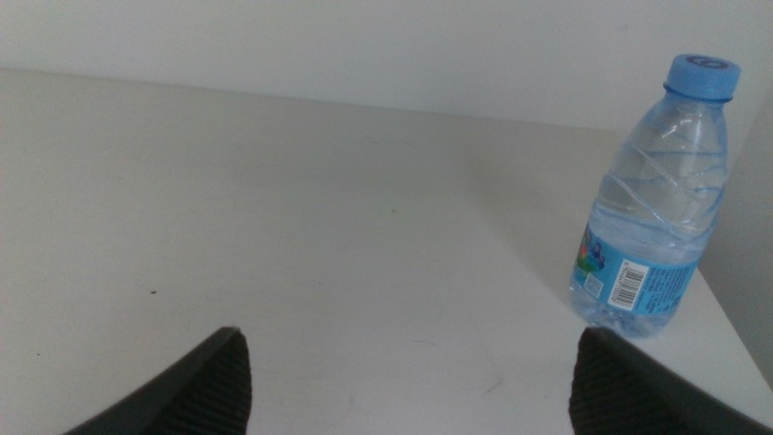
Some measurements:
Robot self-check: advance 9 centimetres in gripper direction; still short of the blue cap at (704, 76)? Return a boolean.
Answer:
true
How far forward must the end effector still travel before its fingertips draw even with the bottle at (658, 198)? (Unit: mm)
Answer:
Looks like 179 millimetres.
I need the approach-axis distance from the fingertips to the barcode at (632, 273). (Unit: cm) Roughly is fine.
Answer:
Approx. 18 centimetres.
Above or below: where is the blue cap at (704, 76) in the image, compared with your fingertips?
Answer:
The blue cap at (704, 76) appears above the fingertips in the image.
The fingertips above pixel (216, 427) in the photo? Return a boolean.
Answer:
True.
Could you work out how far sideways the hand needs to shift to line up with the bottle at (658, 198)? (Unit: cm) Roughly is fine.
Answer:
14 centimetres right, approximately.
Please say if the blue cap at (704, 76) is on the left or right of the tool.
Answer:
Right, I think.
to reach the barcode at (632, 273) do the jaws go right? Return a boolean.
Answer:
true
